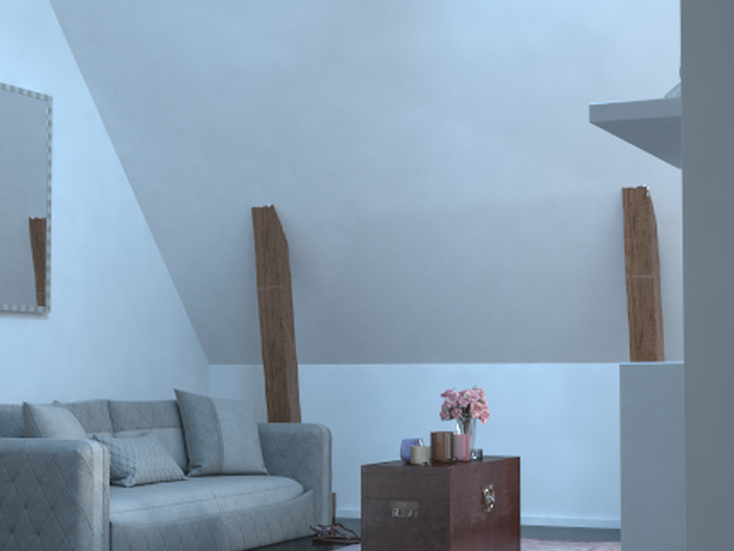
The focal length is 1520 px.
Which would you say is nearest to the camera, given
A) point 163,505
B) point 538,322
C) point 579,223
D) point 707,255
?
point 707,255

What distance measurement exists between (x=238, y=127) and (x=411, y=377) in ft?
6.21

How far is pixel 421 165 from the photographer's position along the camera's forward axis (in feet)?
27.2

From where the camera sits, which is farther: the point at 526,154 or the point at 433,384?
the point at 433,384

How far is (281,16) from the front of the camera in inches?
315

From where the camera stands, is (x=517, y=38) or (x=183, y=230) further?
(x=183, y=230)

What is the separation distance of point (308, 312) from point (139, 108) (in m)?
1.61

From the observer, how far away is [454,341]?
9031 millimetres

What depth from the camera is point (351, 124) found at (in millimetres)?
8287

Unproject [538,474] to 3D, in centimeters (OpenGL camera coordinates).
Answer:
(101, -117, -888)

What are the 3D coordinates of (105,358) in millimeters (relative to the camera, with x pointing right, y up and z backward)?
(-1512, -481, -8819)

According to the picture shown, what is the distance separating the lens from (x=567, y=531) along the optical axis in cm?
852

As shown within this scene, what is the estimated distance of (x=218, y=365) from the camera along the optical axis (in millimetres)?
9842

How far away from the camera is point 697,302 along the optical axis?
62.8 inches

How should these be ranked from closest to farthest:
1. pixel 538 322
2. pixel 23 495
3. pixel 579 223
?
1. pixel 23 495
2. pixel 579 223
3. pixel 538 322

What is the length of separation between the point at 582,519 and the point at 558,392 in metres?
0.75

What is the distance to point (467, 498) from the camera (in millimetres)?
6693

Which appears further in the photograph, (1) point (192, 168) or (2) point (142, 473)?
(1) point (192, 168)

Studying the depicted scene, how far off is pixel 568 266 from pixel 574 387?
83 cm

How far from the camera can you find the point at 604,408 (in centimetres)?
873

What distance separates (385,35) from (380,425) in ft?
8.58

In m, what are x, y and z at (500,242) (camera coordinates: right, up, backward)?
(0.75, 0.19, -8.45)

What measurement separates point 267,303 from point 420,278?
0.91 metres
